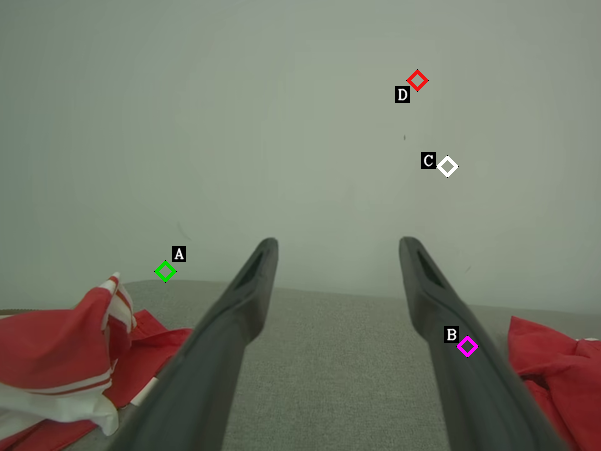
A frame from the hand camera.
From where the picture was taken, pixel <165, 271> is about 607 mm away.
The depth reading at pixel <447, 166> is 515 mm.
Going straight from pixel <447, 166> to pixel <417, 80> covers 155 mm.
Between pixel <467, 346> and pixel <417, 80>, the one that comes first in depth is pixel <467, 346>.
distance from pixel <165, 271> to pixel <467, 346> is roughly 619 mm
